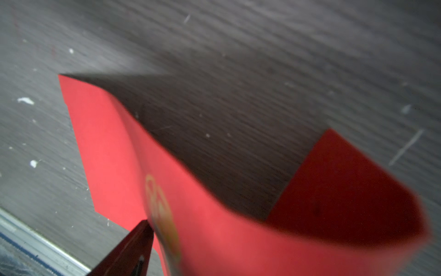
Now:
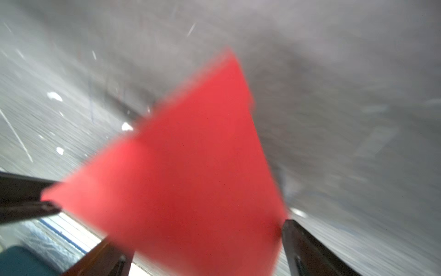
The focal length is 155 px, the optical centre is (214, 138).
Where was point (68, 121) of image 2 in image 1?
[42, 129]
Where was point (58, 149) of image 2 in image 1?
[31, 162]
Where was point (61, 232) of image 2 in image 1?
[37, 256]
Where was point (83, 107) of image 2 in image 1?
[60, 112]
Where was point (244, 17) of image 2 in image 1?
out of view
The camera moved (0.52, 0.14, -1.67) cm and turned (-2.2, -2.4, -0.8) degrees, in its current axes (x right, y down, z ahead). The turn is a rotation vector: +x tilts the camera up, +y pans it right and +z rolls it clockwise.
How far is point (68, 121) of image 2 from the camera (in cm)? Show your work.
Match in image 1: (42, 129)
Lens distortion: small
With the camera's turn undone = (42, 129) rotated by (2.2, 2.4, 0.8) degrees = (56, 121)
Disparity in x = 56 − 68 = -12 px
Pixels from centre = 56 − 214 = -158 px
Depth = (focal length × move right − pixels from centre × move ahead) ÷ disparity = (155 × 0.52 − (-158) × (-1.67)) ÷ (-12) = (80.6 − 263.86) ÷ (-12) = -183.26 ÷ (-12) = 15.3 cm
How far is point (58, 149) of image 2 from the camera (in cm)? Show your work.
Match in image 1: (31, 162)
Lens distortion: small
With the camera's turn undone = (31, 162) rotated by (2.2, 2.4, 0.8) degrees = (46, 153)
Disparity in x = 46 − 58 = -12 px
Pixels from centre = 46 − 214 = -168 px
Depth = (focal length × move right − pixels from centre × move ahead) ÷ disparity = (155 × 0.52 − (-168) × (-1.67)) ÷ (-12) = (80.6 − 280.56) ÷ (-12) = -199.96 ÷ (-12) = 16.7 cm
